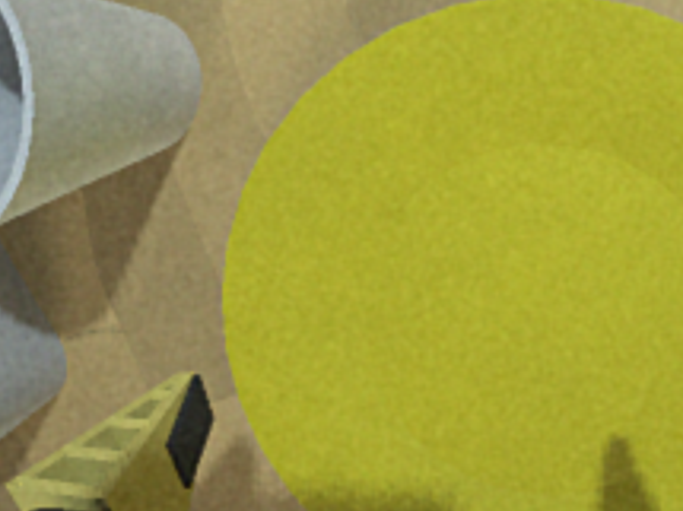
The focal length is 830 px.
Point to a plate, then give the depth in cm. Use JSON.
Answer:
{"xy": [541, 277], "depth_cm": 25.0}

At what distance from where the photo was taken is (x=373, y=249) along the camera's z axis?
265 mm

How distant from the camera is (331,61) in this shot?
0.26 m

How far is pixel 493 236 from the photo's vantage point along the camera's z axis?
252 millimetres

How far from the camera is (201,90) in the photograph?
0.909 feet

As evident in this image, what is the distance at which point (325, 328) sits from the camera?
27.2 centimetres

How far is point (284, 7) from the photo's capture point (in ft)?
0.86

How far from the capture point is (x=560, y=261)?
24.7 centimetres
